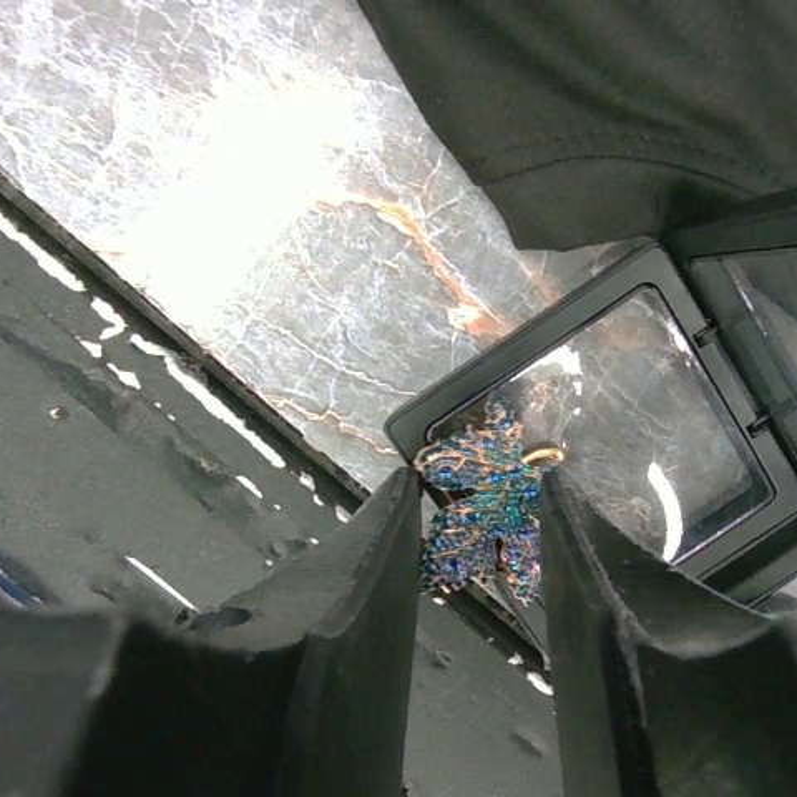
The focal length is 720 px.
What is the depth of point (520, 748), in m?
0.17
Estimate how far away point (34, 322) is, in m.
0.15
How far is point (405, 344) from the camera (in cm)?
15.5
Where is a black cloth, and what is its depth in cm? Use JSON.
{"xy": [625, 112], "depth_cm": 13.7}
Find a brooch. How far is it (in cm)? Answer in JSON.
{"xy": [484, 540], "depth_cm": 14.8}
